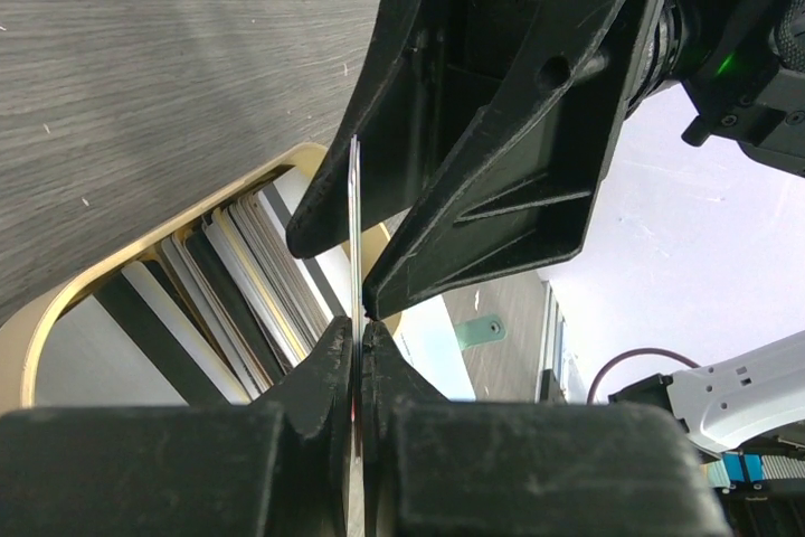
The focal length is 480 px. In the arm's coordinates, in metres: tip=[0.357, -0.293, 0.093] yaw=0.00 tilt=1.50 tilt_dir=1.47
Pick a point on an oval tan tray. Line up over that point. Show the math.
Oval tan tray: pixel (2, 383)
Where the gripper would land: (222, 374)
Error right in the image ≈ -0.072 m
Error up in the image ≈ -0.029 m
Image right, in the arm's axes = (cos(yaw), sin(yaw)) = (cos(0.00), sin(0.00)) = (1.000, 0.000)
Image up, in the arm's axes = (-sin(yaw), cos(yaw)) = (0.000, 1.000)
Move = error right · image right + error up · image up = -0.072 · (1.000, 0.000) + (-0.029) · (0.000, 1.000) = (-0.072, -0.029) m
New position = tip + move = (0.357, -0.293) + (-0.072, -0.029) = (0.285, -0.322) m
Distance to move = √((-0.072)² + (-0.029)²) = 0.078 m
Lined up before moving (within 0.02 m)? 0.078 ≥ 0.02, so no
